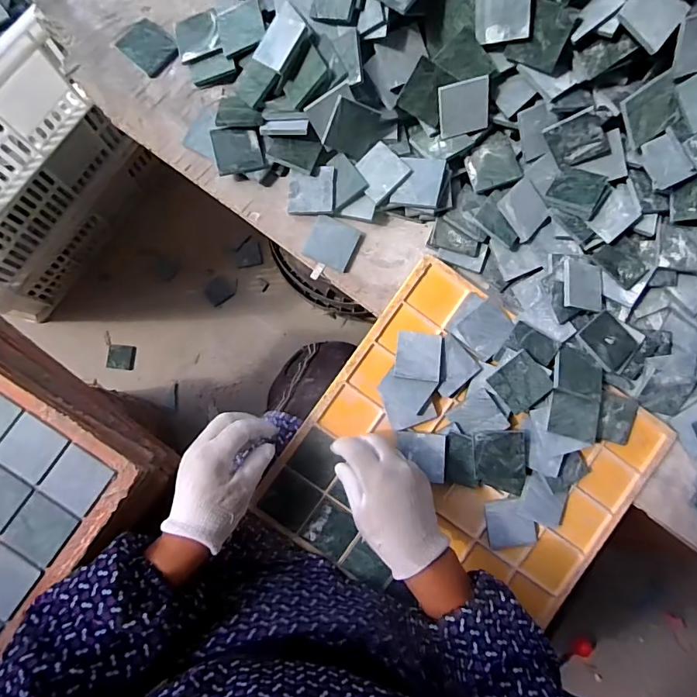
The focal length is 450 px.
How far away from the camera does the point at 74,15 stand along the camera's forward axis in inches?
19.26

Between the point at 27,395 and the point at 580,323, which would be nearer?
the point at 27,395

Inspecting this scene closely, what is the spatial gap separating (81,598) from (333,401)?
26.4 cm

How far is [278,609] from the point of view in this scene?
0.395m

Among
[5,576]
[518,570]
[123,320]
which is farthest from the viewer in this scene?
[123,320]

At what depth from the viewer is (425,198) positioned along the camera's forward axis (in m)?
0.456

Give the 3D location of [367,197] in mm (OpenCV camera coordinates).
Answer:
(21, -160, 473)

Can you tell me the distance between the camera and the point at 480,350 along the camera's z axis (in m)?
0.463

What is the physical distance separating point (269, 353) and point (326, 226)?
1.762 feet

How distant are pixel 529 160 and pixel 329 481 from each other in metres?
0.403

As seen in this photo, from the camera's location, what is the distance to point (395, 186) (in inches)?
18.39

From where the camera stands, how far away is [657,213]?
0.474m

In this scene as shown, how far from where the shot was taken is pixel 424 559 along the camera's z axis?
0.365 meters

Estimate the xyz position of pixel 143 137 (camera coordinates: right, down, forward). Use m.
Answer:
(-0.225, -0.232, 0.491)

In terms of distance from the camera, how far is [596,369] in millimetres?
449

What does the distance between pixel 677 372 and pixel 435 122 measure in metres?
0.365

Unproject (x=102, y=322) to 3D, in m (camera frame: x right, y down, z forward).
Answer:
(-0.524, -0.054, 0.953)

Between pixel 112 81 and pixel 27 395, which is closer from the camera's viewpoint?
pixel 27 395

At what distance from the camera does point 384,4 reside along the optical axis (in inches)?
16.25

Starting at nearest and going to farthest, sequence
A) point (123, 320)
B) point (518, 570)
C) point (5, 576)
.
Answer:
point (5, 576) < point (518, 570) < point (123, 320)

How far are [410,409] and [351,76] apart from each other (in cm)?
33.5

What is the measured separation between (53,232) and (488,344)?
794 millimetres
